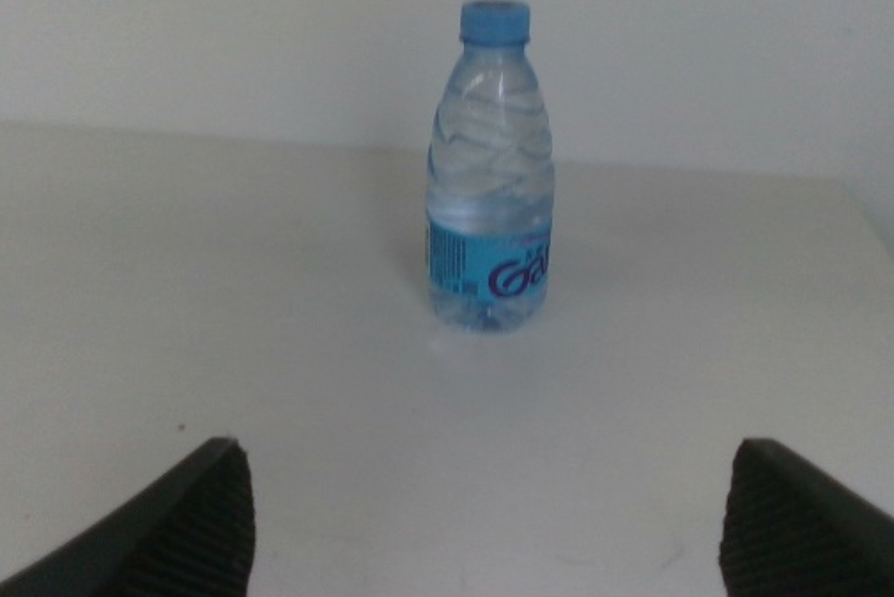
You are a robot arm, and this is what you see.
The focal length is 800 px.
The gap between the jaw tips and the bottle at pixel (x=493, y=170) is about 27 cm.
